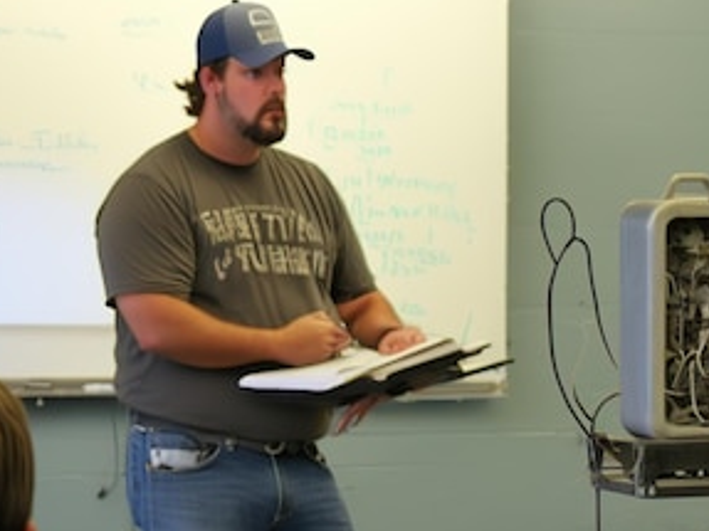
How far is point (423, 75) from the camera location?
7032 mm

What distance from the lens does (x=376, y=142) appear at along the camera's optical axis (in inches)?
275

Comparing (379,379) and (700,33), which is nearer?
(379,379)

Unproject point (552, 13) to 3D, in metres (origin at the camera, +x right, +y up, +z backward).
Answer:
(0.64, 0.81, -7.27)

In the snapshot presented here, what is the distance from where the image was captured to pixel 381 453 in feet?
23.3

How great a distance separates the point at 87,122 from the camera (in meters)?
6.84

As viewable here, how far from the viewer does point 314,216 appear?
4761mm

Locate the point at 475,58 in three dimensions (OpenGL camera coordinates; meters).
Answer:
(0.38, 0.65, -7.06)

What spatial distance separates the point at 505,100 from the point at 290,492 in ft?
9.55

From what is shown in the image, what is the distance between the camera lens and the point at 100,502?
699 centimetres

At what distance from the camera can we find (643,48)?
735cm

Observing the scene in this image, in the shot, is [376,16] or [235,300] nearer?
[235,300]

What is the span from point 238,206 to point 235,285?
0.18 metres

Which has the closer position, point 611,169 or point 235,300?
point 235,300

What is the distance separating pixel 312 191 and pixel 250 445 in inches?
25.0

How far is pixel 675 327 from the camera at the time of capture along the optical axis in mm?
3158

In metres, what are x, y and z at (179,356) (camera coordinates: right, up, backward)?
(-0.34, -0.18, -4.45)

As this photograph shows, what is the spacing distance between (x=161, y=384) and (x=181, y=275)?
0.72 feet

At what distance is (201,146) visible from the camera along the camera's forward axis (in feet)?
15.4

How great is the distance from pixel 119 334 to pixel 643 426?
1770 mm

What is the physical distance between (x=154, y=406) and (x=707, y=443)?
64.9 inches
